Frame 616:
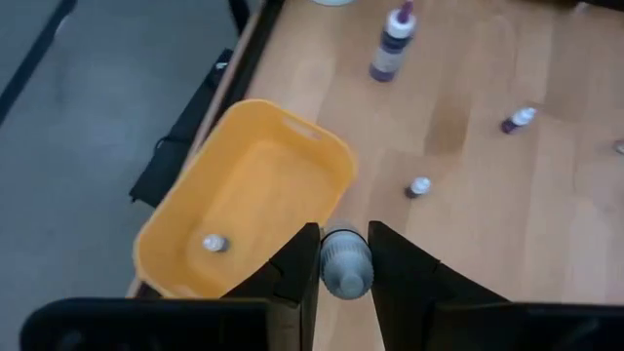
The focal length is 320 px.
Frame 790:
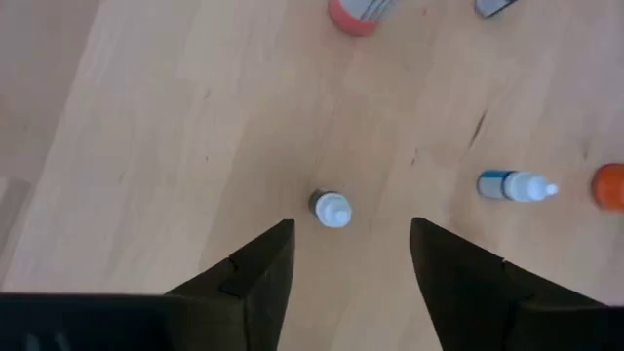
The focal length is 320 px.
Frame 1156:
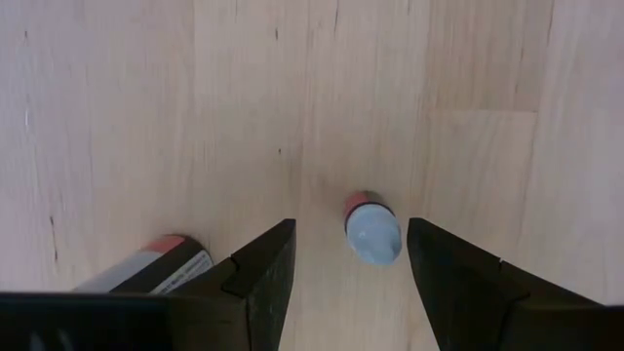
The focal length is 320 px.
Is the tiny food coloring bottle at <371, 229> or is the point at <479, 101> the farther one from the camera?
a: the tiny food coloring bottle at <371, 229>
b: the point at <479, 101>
b: the point at <479, 101>
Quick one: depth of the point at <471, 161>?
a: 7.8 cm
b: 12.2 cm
b: 12.2 cm
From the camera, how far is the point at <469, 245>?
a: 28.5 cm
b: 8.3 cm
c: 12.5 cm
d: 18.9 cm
b: 8.3 cm
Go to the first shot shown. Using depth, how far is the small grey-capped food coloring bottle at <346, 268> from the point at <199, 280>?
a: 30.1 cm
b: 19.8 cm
a: 30.1 cm
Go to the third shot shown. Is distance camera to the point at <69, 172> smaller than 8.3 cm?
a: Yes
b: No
b: No
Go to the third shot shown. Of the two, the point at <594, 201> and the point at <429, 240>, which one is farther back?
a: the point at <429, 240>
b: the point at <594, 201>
b: the point at <594, 201>
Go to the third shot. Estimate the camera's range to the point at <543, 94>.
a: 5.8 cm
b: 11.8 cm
b: 11.8 cm
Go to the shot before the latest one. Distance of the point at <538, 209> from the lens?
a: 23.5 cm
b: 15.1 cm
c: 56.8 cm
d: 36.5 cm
a: 23.5 cm
